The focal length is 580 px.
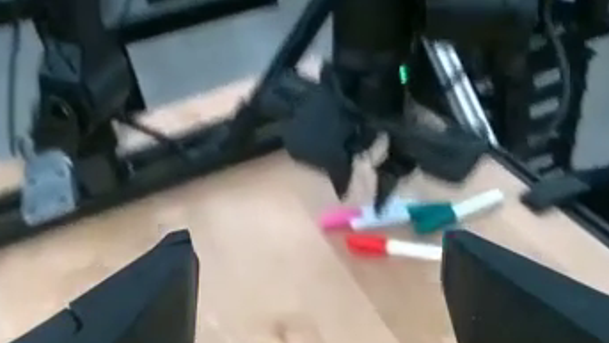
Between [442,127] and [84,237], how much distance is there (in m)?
0.352

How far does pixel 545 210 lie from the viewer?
19.72 inches

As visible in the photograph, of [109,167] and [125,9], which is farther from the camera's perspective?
[125,9]

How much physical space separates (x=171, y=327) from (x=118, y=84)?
482 millimetres

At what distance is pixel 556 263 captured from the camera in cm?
45.6

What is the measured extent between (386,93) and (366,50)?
3.6 cm

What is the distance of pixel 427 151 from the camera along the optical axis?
41.5 centimetres

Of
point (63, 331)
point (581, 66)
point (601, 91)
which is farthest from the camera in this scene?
point (601, 91)

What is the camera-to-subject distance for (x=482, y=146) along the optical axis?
0.405m

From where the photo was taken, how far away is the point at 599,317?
0.073m

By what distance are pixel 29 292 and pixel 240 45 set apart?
2321 millimetres

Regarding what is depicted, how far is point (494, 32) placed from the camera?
0.363 meters

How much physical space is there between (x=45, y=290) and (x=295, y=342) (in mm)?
236

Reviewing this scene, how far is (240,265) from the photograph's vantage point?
0.494m

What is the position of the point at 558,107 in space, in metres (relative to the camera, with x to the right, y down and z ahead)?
(0.314, -0.080, 0.735)

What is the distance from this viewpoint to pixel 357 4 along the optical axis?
1.230 ft

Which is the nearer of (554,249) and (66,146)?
(554,249)

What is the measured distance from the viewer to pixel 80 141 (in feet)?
1.763

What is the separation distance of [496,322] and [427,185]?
0.468 m

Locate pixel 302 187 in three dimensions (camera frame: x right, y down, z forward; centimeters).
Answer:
(-0.3, 1.5, 56.9)

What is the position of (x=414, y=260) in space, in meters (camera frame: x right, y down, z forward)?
(0.088, 0.071, 0.476)

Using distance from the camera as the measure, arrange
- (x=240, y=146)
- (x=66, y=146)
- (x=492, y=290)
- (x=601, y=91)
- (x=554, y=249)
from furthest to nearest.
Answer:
(x=601, y=91) → (x=240, y=146) → (x=66, y=146) → (x=554, y=249) → (x=492, y=290)

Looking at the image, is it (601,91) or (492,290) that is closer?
(492,290)
